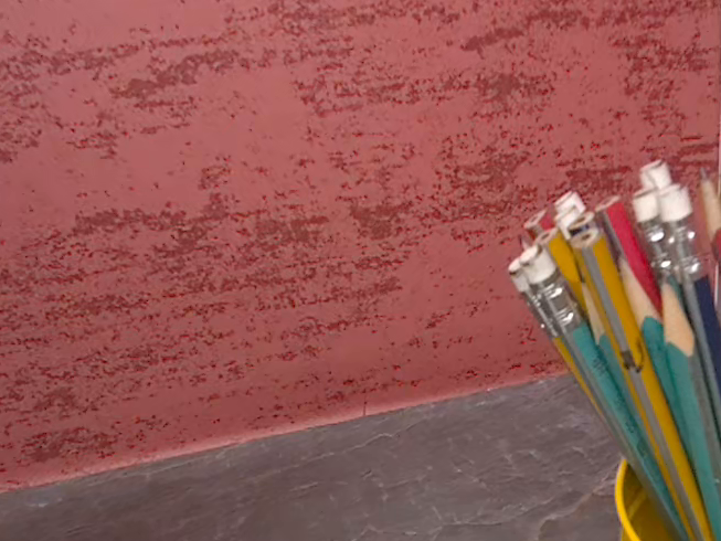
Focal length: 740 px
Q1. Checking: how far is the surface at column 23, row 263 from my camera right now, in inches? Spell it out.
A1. nineteen inches

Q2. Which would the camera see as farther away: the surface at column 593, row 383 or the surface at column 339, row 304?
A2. the surface at column 339, row 304

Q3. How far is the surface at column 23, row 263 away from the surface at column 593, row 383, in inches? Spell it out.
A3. fifteen inches

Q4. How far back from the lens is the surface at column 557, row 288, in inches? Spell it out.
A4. seven inches

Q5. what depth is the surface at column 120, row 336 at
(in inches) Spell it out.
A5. twenty inches

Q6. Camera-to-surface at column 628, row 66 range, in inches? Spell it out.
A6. eighteen inches

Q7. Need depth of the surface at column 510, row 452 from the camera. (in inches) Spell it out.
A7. sixteen inches

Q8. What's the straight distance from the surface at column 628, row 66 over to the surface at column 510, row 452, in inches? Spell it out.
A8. nine inches

